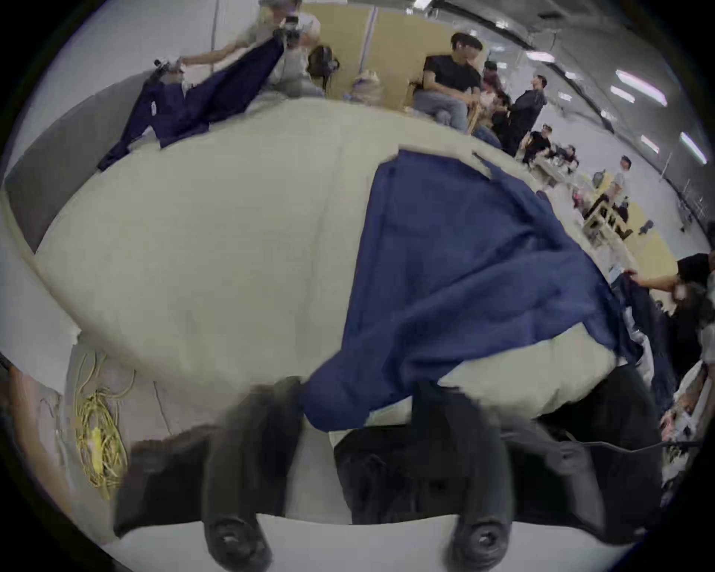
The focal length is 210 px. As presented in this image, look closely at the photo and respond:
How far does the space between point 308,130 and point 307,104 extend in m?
0.380

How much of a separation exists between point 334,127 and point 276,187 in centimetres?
28.1

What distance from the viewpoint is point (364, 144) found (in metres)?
0.338

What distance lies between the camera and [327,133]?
1.157 ft

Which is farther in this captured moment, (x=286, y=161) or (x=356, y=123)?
(x=356, y=123)

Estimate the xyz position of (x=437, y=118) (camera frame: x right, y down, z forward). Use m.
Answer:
(0.517, -1.095, 1.020)

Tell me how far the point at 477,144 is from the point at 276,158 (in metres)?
0.841

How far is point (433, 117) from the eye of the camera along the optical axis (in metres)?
1.091

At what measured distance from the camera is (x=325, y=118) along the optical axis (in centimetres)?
42.8

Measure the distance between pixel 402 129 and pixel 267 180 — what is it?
0.443 metres

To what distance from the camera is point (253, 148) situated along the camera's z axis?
0.280 metres

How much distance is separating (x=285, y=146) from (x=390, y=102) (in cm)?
176.8

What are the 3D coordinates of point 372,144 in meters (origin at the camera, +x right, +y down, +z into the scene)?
(0.029, -0.272, 0.345)

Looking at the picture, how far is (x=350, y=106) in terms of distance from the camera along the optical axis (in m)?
0.590

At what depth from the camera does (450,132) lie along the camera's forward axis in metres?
0.641

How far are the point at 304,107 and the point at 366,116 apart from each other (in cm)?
20.8

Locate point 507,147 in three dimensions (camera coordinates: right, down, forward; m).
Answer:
(1.985, -1.846, 1.923)

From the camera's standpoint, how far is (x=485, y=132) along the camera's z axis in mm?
1916

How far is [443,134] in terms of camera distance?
571 mm
